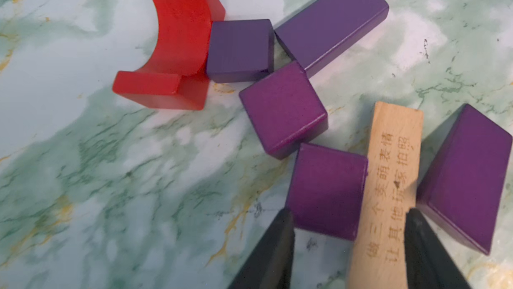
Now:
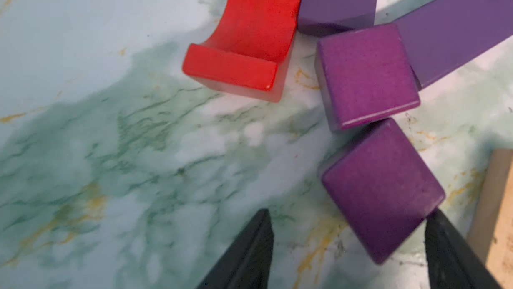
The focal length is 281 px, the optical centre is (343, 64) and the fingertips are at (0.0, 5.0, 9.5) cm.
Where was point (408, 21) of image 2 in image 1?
[289, 25]
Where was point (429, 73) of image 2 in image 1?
[309, 60]
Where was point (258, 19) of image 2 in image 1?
[179, 49]
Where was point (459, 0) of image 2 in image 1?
[330, 1]
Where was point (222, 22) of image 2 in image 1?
[152, 57]
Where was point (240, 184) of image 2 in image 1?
[175, 175]
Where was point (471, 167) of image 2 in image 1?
[363, 126]
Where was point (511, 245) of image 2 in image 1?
[381, 174]
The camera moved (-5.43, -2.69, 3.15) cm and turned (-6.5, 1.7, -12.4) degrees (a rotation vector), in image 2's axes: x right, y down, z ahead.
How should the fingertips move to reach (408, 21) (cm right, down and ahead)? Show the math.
Match in image 1: (289, 25)
Lens distortion: small
With the camera's turn undone = (289, 25) rotated by (6.5, -1.7, 12.4) degrees = (292, -20)
Disparity in x = 292 - 408 = -116 px
Pixels from centre = 292 - 343 = -51 px
Depth = (focal length * move right - pixels from centre * move ahead) / disparity = (281 * (-5.43) - (-51) * 3.15) / (-116) = (-1525.83 - (-160.65)) / (-116) = -1365.18 / (-116) = 11.8 cm
Right of the camera = (x - centre x) * depth / focal length = (408 - 343) * 11.8 / 281 = 2.7 cm
Down from the camera = (y - centre y) * depth / focal length = (21 - 64) * 11.8 / 281 = -1.8 cm
Offset = (right, down, depth) - fingertips = (2.7, -1.8, 11.8) - (0.0, 5.0, 9.5) = (2.7, -6.8, 2.3) cm
Would closing now pinch that exact spot? no
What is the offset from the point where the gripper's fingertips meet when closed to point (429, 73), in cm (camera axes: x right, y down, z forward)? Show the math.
Match in image 1: (309, 60)
Lens distortion: small
With the camera's turn undone = (309, 60) rotated by (6.5, -1.7, 12.4) degrees = (305, 20)
Disparity in x = 305 - 429 = -124 px
Pixels from centre = 305 - 343 = -38 px
Depth = (focal length * move right - pixels from centre * move ahead) / disparity = (281 * (-5.43) - (-38) * 3.15) / (-124) = (-1525.83 - (-119.7)) / (-124) = -1406.13 / (-124) = 11.3 cm
Right of the camera = (x - centre x) * depth / focal length = (429 - 343) * 11.3 / 281 = 3.5 cm
Down from the camera = (y - centre y) * depth / focal length = (73 - 64) * 11.3 / 281 = 0.4 cm
Offset = (right, down, depth) - fingertips = (3.5, 0.4, 11.3) - (0.0, 5.0, 9.5) = (3.5, -4.6, 1.8) cm
Would closing now pinch that exact spot? no
